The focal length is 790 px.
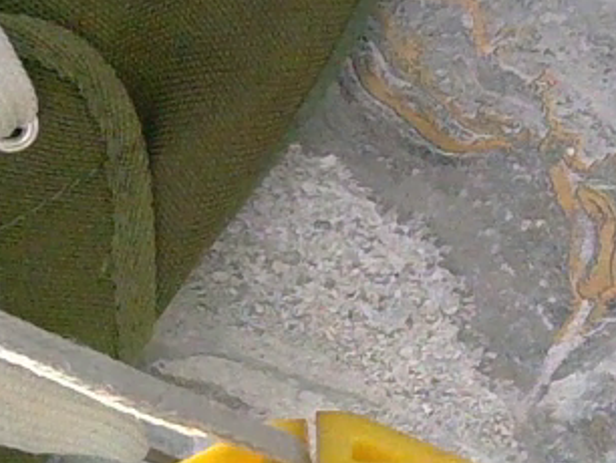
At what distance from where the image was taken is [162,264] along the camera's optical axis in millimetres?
136

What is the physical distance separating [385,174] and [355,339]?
35 mm

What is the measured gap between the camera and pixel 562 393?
0.161 metres

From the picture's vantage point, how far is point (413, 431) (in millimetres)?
166

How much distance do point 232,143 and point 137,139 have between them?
17 millimetres

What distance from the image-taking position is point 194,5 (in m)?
0.125

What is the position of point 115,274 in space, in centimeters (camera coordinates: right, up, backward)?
(-3.2, -0.7, -13.0)

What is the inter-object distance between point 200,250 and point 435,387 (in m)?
0.058

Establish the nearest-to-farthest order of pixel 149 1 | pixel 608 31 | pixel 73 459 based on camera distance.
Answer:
pixel 149 1 → pixel 608 31 → pixel 73 459

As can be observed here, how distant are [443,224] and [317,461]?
0.282 feet

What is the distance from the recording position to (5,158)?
117 millimetres

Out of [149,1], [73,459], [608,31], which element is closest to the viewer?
[149,1]

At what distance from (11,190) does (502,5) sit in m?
0.099

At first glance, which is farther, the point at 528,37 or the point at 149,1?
the point at 528,37

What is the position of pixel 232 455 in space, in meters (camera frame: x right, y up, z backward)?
(-0.008, -0.023, -0.083)

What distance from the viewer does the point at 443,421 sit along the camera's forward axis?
16.5 centimetres

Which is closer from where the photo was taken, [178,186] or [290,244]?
[178,186]

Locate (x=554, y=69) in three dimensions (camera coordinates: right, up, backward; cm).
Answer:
(4.9, 3.2, -15.4)

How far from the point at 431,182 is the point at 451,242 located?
0.013 metres

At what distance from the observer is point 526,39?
15.4 cm

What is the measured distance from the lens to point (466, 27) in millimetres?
155

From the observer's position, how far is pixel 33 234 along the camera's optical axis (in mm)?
122

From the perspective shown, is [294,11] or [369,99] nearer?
[294,11]
